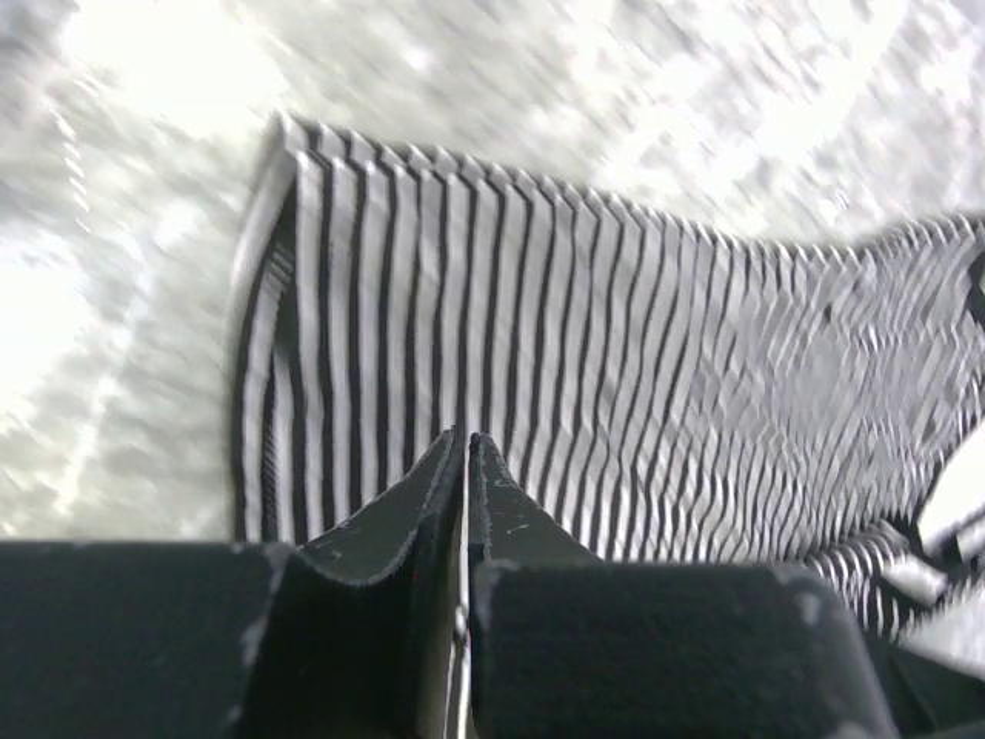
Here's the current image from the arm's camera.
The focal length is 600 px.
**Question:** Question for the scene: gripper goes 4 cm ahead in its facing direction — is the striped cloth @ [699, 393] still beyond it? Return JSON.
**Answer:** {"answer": true}

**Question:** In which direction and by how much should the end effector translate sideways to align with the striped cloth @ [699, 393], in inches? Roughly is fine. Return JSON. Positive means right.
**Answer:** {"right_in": 4}

